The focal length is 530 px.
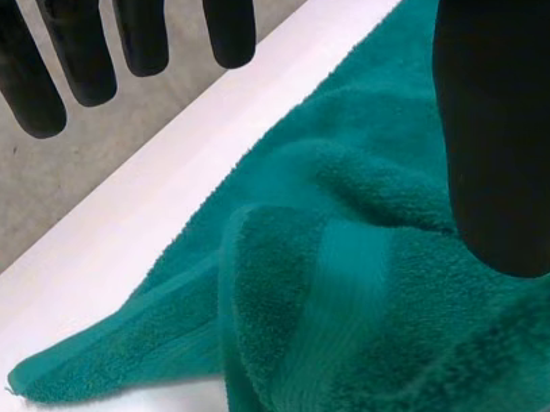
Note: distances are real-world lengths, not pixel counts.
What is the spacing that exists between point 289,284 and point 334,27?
0.426 meters

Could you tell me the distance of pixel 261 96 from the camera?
0.559m

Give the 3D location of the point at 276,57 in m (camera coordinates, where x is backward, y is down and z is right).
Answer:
(-0.643, -0.179, 0.001)

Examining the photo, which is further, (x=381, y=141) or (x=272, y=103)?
(x=272, y=103)

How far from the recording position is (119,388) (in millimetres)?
303

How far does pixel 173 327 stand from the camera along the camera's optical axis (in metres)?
0.295

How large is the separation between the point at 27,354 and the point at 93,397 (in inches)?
5.03

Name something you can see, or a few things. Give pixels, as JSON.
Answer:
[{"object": "rumpled towel", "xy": [379, 315]}]

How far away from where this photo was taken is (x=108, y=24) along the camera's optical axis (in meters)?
0.639

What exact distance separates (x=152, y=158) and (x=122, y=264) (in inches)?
8.33

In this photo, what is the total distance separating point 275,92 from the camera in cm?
54.4

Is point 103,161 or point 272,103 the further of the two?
point 103,161

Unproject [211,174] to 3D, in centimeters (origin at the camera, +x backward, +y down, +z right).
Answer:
(-47.3, -2.8, -5.7)

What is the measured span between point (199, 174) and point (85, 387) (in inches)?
9.16

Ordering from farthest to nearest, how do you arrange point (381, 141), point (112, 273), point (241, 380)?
point (112, 273) → point (381, 141) → point (241, 380)

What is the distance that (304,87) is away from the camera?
19.90 inches

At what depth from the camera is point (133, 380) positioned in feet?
0.966

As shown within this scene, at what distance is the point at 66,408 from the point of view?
0.318 metres
